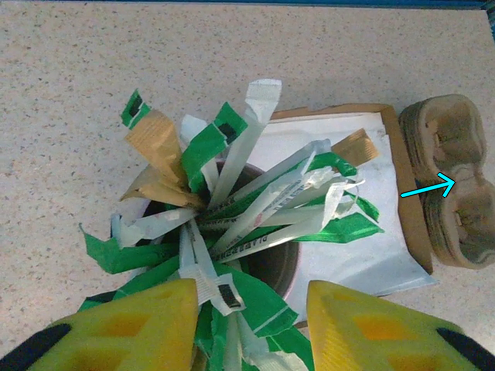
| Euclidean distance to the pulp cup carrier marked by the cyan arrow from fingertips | 0.372 meters |
